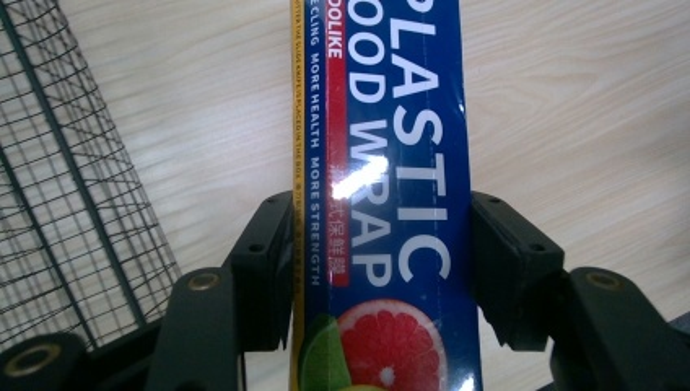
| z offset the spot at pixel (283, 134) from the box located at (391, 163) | 17.8 cm |
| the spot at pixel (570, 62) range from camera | 30.8 cm |
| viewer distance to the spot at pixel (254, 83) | 26.5 cm |
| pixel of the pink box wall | not found |
